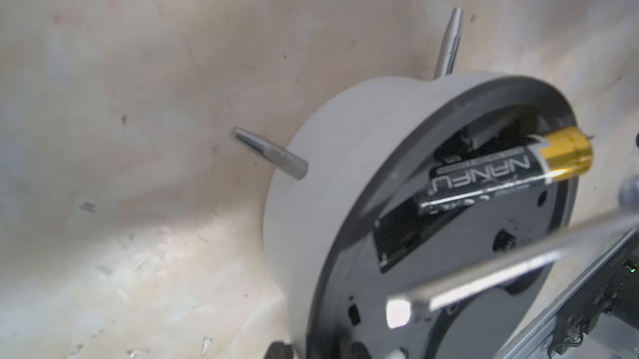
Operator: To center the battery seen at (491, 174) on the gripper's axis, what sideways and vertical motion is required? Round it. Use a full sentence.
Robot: Aligning the claw with the battery seen at (491, 174) in the gripper frame takes 5 centimetres right and 4 centimetres up.
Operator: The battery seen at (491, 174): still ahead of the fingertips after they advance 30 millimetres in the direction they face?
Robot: nope
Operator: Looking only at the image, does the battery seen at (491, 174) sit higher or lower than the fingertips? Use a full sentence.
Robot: The battery seen at (491, 174) is higher in the image.
